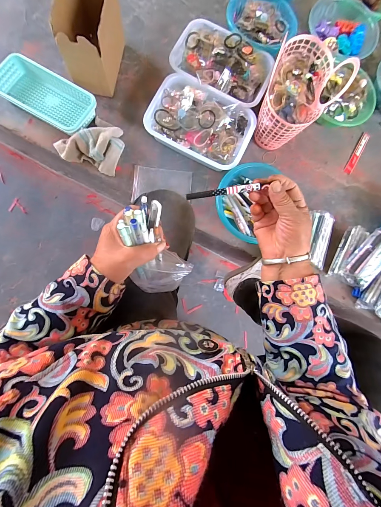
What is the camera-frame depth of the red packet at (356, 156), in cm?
80.5
